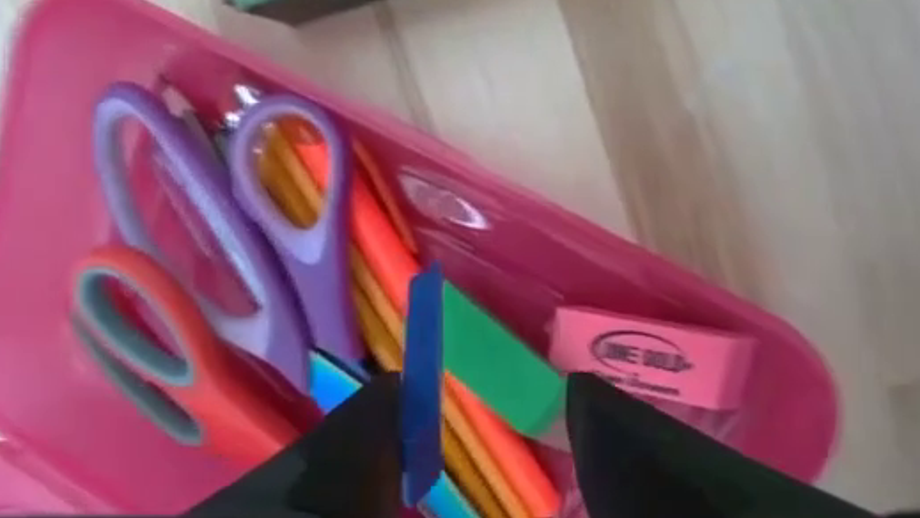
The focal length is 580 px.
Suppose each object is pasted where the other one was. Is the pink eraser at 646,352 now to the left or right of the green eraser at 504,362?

left

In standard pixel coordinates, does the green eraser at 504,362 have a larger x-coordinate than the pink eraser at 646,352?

no

